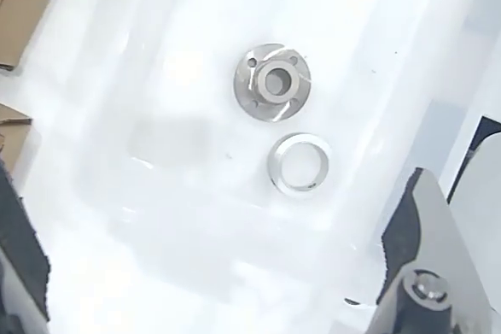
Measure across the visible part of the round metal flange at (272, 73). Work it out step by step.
Real size ≈ 5.6 cm
Edge pixels: (272, 43), (272, 121)
Apparent size = 121 - 43 = 78 px
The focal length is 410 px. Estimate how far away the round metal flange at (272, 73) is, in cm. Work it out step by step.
Distance from the camera = focal length × real size / apparent size = 410 × 5.6 / 78 = 29.4 cm
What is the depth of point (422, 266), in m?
0.090
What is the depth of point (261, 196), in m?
0.314
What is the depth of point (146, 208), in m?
0.310
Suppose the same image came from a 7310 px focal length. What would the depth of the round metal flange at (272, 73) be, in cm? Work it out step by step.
Distance from the camera = focal length × real size / apparent size = 7310 × 5.6 / 78 = 524.8 cm
